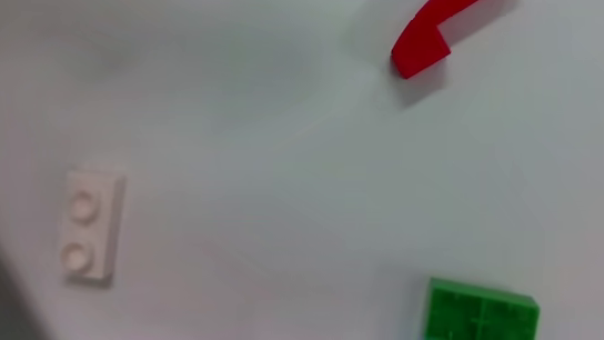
Set the gripper width for the small white studded plate: how wide is it? (Unit: inches) Leave out the unit. 0.7
So how far away from us is the small white studded plate in this picture? (Unit: inches) Leave out the unit. 8.2
